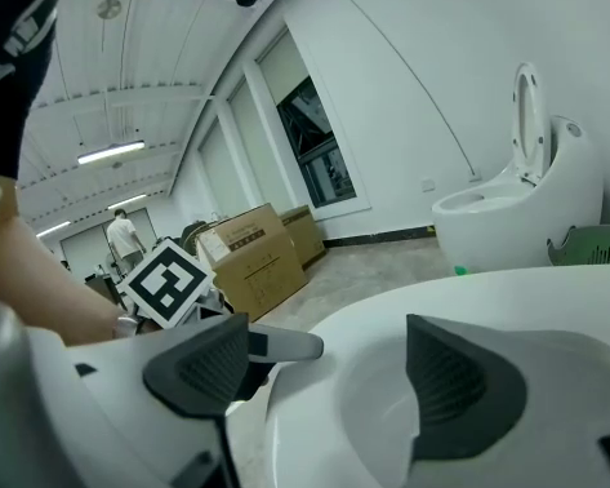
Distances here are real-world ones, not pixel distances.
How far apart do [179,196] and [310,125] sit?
5.332 metres

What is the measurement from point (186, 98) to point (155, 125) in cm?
107.7

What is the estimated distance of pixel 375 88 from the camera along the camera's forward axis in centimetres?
114.5

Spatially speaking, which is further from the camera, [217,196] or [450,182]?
[217,196]

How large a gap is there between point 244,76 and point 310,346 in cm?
330.3

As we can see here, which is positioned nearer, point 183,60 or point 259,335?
point 259,335

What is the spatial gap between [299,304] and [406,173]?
1.248m

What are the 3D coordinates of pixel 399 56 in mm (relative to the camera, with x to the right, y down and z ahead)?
(656, -1328, 911)

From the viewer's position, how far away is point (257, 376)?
18.5cm

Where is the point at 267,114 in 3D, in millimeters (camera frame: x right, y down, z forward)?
(-485, -1572, 2057)

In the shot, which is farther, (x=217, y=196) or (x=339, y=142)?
(x=217, y=196)

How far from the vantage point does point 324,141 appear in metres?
1.932

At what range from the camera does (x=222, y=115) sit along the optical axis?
2.624 meters

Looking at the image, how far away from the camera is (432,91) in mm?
907

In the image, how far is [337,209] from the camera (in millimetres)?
1978

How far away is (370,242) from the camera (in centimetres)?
180.1

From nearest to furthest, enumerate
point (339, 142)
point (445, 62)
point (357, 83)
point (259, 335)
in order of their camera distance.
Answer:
point (259, 335), point (445, 62), point (357, 83), point (339, 142)

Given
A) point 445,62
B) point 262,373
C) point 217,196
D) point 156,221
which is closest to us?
point 262,373

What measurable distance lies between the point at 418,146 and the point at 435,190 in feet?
1.153

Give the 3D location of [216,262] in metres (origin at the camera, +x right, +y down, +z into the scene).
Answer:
(-0.531, 0.118, 1.120)

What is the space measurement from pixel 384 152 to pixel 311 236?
1023mm

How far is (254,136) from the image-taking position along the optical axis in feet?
8.328

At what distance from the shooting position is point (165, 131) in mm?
3095
